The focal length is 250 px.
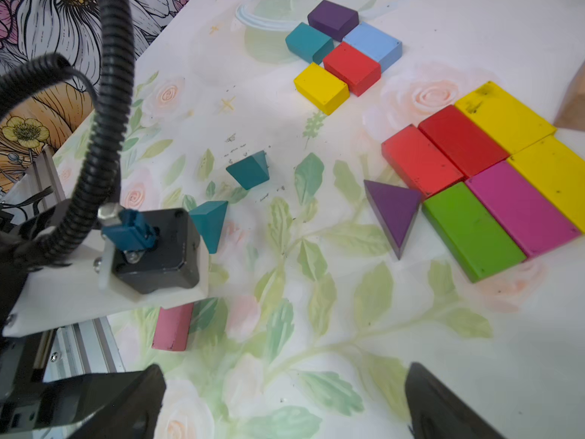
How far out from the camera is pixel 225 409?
196mm

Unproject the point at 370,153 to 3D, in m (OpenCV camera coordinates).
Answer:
(0.070, -0.056, 0.236)

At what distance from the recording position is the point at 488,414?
0.146m

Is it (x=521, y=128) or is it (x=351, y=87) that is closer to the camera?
(x=521, y=128)

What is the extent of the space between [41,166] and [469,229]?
0.693 m

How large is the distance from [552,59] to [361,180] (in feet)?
0.549

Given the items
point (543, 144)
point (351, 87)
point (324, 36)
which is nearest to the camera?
point (543, 144)

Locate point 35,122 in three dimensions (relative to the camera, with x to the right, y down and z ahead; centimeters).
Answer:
(-49.7, -17.5, 47.5)

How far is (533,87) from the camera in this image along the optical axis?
0.681 feet

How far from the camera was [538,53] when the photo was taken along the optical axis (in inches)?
8.52

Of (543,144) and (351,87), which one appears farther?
(351,87)

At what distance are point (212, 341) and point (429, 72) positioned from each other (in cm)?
30.6

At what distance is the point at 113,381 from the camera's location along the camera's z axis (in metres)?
0.148

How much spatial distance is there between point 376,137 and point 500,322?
0.162 metres

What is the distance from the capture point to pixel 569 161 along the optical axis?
0.167 m

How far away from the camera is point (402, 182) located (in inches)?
8.45

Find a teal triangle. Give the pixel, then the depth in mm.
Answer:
(212, 225), 250 mm

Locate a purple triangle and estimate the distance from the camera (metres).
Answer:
[393,209], 0.180 metres

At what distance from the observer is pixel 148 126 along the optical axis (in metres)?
0.393
